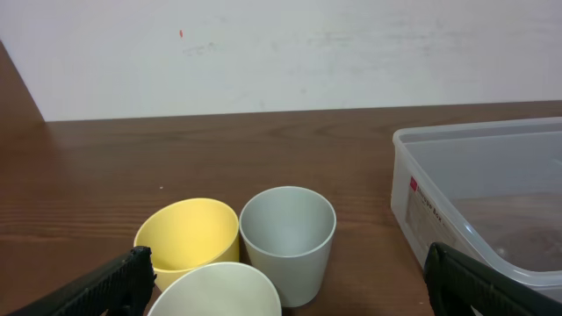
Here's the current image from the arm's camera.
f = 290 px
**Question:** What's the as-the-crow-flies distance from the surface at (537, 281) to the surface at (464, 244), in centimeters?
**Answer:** roughly 3.8 centimeters

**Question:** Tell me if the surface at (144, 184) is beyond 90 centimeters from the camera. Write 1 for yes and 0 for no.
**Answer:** 0

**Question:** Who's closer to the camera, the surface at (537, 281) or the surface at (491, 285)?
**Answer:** the surface at (491, 285)

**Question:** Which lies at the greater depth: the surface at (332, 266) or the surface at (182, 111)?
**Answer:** the surface at (182, 111)

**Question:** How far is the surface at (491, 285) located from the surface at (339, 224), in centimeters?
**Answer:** roughly 26.6 centimeters

